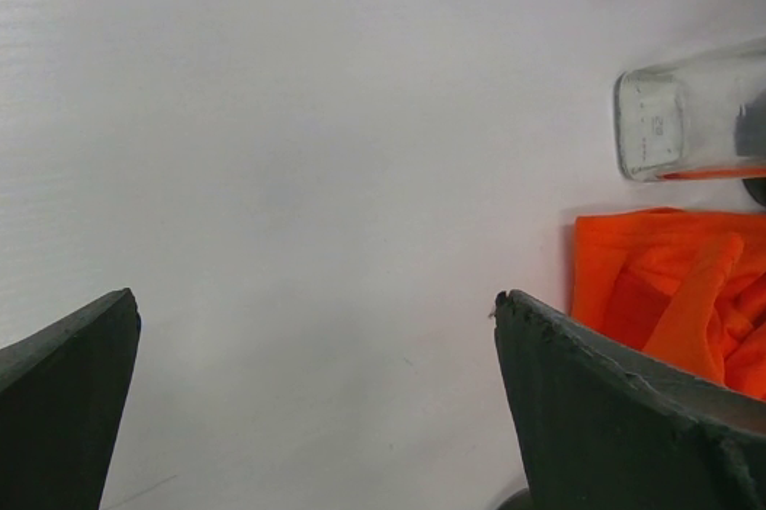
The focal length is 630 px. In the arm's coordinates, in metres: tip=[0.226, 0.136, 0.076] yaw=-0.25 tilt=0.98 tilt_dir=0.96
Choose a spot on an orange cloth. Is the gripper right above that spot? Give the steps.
Orange cloth: at (758, 298)
Going straight down, the gripper lands at: (221, 282)
Error right in the image ≈ 0.263 m
Error up in the image ≈ -0.015 m
Image right, in the arm's axes = (cos(yaw), sin(yaw)) = (cos(-0.25), sin(-0.25)) = (0.969, -0.247)
Image up, in the arm's axes = (-sin(yaw), cos(yaw)) = (0.247, 0.969)
Move = error right × image right + error up × image up = 0.263 × (0.969, -0.247) + (-0.015) × (0.247, 0.969) = (0.251, -0.079) m
New position = tip + move = (0.226, 0.136) + (0.251, -0.079) = (0.477, 0.057) m
Distance to move = √(0.251² + (-0.079)²) = 0.263 m
Lined up (within 0.02 m)? 0.263 ≥ 0.02, so no
